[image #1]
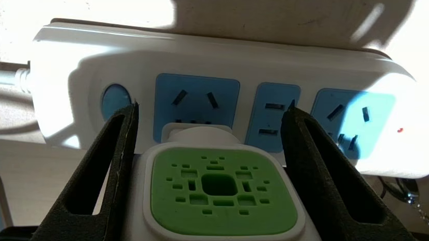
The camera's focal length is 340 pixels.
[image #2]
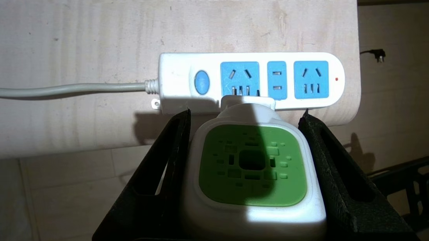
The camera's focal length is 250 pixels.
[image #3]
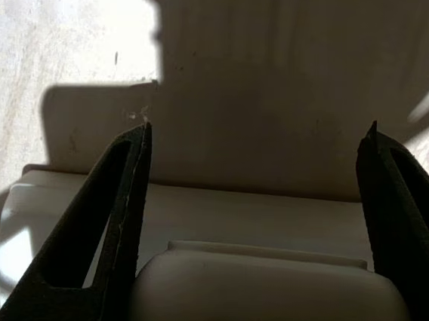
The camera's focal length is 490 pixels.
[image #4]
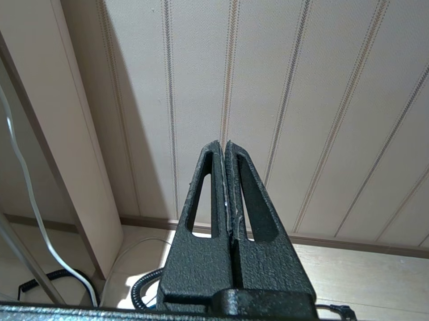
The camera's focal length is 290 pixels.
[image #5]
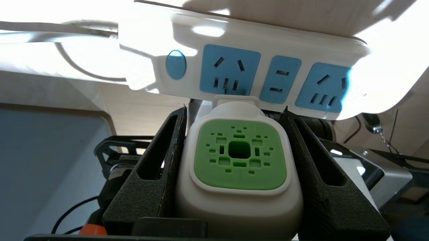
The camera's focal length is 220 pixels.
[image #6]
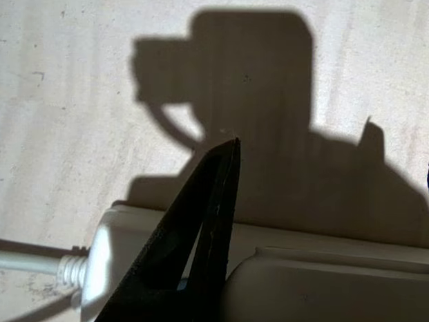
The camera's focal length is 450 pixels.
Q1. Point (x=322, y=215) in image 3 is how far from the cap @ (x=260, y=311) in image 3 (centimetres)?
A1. 9.8 centimetres.

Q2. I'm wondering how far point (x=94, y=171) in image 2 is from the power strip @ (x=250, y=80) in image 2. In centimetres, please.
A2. 89.8 centimetres.

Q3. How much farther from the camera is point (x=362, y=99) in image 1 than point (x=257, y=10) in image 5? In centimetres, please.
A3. 3.5 centimetres.

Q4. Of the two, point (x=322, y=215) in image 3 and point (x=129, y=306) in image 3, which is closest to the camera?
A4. Point (x=129, y=306) in image 3.

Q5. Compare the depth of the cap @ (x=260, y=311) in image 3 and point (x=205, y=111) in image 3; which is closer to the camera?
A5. The cap @ (x=260, y=311) in image 3.

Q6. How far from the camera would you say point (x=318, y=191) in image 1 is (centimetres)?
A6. 8.6 centimetres.

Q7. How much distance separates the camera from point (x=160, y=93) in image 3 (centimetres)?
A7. 15.7 centimetres.

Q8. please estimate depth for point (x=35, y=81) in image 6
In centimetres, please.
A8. 18.1 centimetres.

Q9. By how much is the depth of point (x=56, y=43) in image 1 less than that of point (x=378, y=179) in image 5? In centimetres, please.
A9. 23.7 centimetres.

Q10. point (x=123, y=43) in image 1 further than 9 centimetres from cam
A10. Yes.

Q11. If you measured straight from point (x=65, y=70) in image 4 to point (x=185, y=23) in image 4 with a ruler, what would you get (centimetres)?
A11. 23.3 centimetres.

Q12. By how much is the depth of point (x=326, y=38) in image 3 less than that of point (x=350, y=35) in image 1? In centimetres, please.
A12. 2.5 centimetres.

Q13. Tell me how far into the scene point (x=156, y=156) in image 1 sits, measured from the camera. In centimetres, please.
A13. 8.8 centimetres.

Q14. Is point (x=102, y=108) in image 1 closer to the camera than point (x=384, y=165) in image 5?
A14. Yes.

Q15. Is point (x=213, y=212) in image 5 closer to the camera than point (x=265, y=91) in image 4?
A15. Yes.

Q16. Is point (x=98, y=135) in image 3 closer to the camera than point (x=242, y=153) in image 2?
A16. No.

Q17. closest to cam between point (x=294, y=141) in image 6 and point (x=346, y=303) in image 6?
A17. Point (x=346, y=303) in image 6.

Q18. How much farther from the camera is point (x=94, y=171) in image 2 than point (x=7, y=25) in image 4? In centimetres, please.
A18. 59.3 centimetres.

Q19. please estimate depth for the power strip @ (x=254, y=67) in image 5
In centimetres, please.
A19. 14.4 centimetres.

